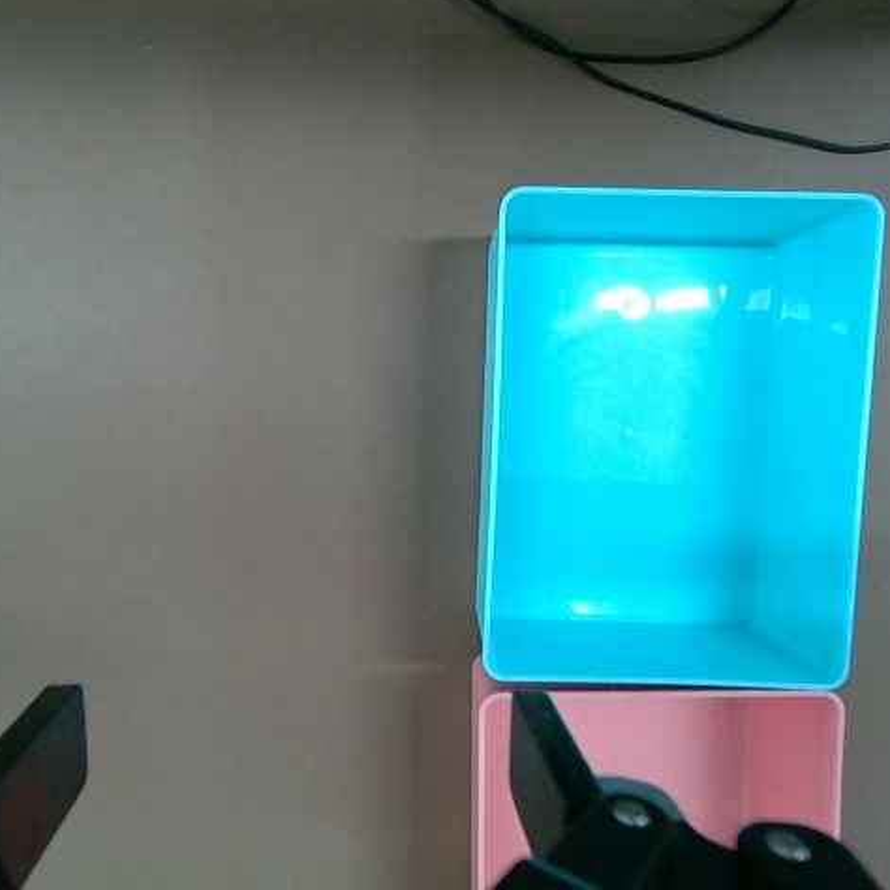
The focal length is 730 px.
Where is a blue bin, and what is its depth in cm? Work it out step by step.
Location: (489, 459)
Opposite edges: (671, 687), (688, 189)
Apparent size = √((688 − 671)² + (687 − 189)²) = 498 px
Physical size ≈ 32.3 cm
Depth = focal length × physical size / apparent size = 730 × 32.3 / 498 = 47.3 cm
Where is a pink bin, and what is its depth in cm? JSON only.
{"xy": [686, 768], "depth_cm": 58.2}
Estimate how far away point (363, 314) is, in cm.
56.6
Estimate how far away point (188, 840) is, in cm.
59.6
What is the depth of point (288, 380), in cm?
57.0
